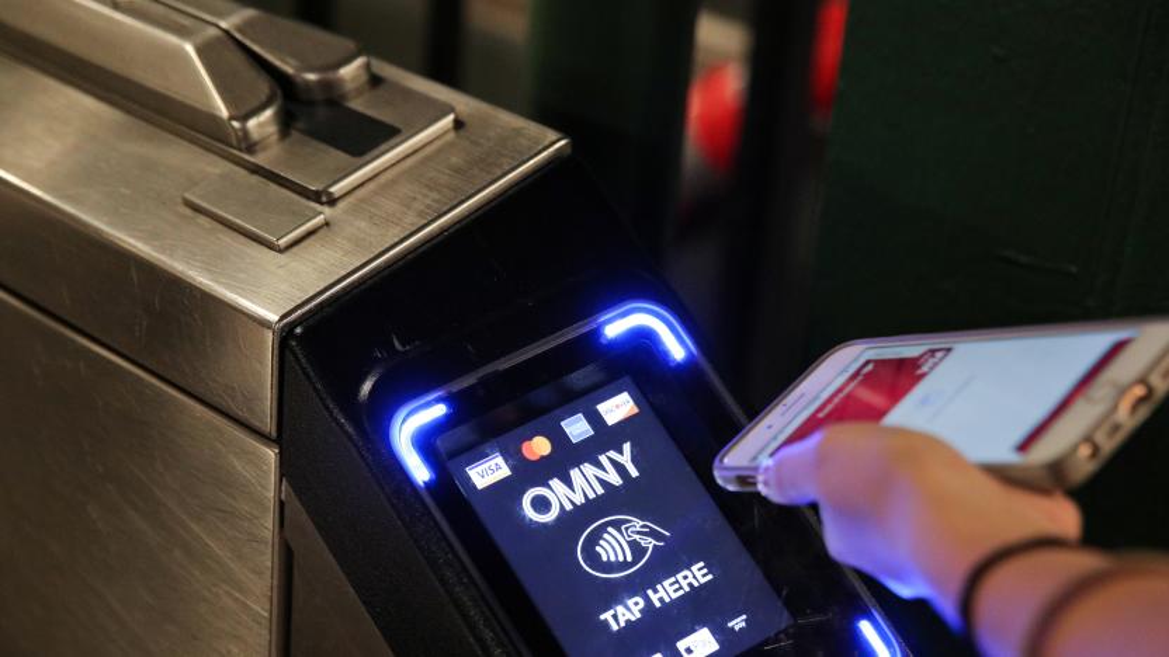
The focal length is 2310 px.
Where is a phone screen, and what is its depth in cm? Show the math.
Location: (960, 392)
Edges: (763, 420), (1134, 336)
Apparent span = sqrt((1134 - 763)^2 + (420 - 336)^2) = 380 px
Real span ≈ 10.5 cm
Distance = focal length * real span / apparent span = 2310 * 10.5 / 380 = 63.8 cm
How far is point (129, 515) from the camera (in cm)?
77.8
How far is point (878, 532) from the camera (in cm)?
59.2
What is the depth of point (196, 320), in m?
0.730
